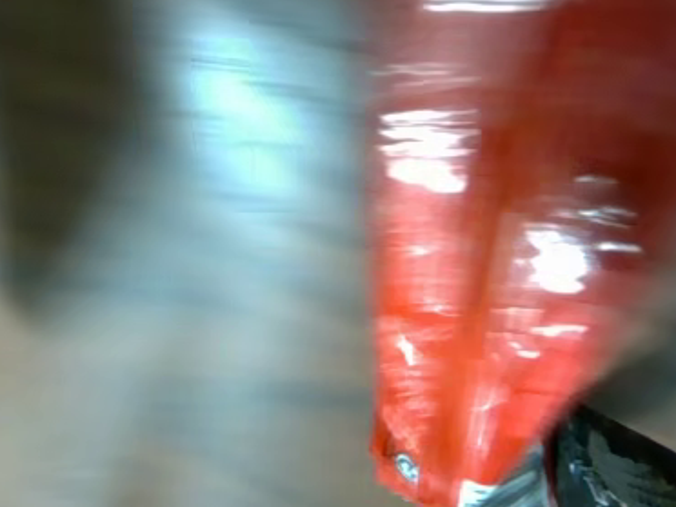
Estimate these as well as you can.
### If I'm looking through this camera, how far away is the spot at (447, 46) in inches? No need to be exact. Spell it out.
two inches

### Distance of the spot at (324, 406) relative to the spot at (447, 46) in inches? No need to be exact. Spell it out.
three inches

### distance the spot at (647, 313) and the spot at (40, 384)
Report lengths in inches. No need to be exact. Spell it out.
four inches

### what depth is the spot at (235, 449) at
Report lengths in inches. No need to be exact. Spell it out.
five inches

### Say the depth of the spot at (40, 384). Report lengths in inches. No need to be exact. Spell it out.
four inches

